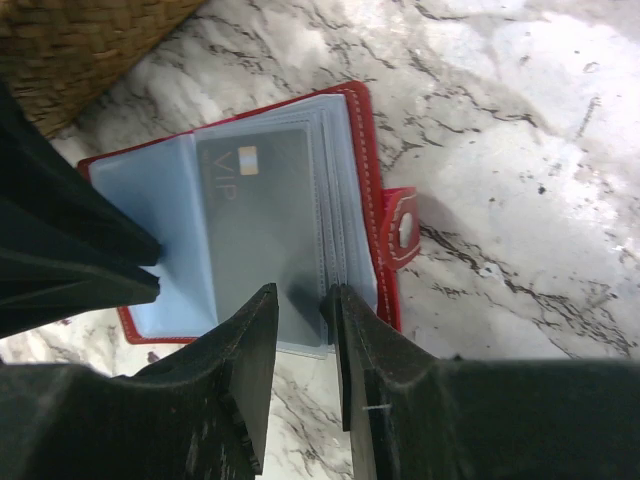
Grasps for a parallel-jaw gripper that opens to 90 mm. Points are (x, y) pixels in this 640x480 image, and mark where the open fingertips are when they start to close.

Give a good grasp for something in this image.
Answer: [[366, 224], [447, 225]]

